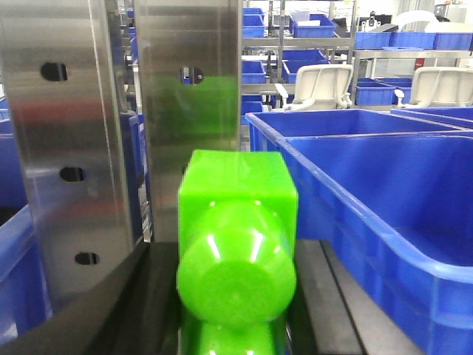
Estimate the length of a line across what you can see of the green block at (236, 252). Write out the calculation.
Actual span ~ 2.9 cm
Opposite edges: (178, 251), (294, 254)
Span in pixels = sqrt((294 - 178)**2 + (254 - 251)**2) = 116 px
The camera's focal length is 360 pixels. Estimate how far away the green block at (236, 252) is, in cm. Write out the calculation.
Distance = focal length * actual span / span in pixels = 360 * 2.9 / 116 = 9.0 cm
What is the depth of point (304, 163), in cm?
41.2
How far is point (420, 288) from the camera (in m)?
0.219
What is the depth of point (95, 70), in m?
0.163
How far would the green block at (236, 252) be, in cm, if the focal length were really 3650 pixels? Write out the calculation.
Distance = focal length * actual span / span in pixels = 3650 * 2.9 / 116 = 91.2 cm
